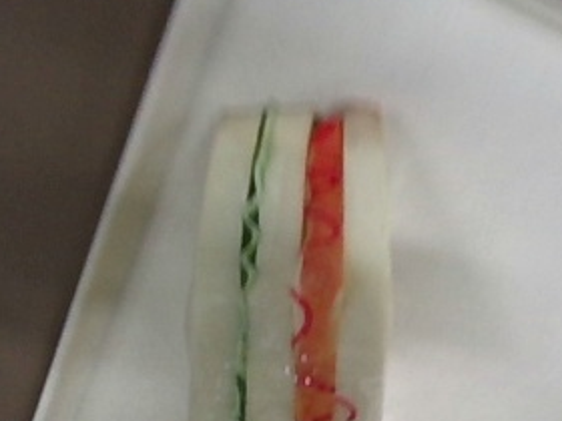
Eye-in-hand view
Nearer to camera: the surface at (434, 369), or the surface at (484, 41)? The surface at (484, 41)
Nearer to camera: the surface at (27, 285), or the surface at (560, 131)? The surface at (560, 131)
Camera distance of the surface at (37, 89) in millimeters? 239 millimetres
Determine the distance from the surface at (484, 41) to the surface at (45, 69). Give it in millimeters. 126 millimetres
